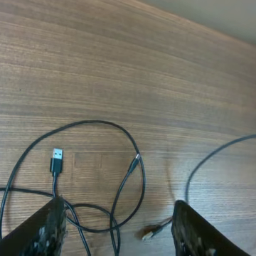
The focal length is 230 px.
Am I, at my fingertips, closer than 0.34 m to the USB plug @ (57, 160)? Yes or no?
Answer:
Yes.
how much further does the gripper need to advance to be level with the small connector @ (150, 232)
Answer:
15.5 cm.
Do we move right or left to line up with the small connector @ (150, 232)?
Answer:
Right.
